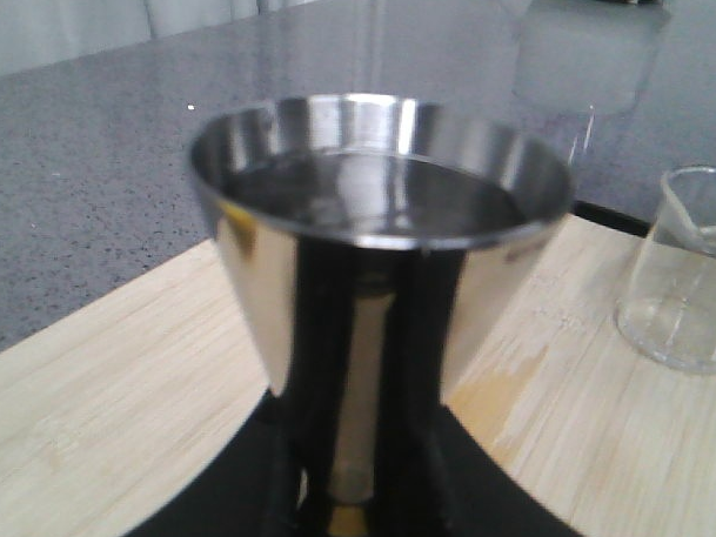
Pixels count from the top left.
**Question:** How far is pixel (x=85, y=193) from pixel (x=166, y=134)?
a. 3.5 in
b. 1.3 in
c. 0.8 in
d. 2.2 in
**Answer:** a

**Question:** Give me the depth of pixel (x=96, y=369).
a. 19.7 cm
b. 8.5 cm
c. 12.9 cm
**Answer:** a

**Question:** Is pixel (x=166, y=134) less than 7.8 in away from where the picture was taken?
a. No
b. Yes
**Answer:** a

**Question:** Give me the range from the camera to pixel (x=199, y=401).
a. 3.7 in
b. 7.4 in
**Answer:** b

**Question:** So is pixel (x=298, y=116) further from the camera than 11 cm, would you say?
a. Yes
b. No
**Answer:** b

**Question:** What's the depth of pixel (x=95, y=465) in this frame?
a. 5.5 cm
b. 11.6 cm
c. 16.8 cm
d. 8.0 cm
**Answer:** c

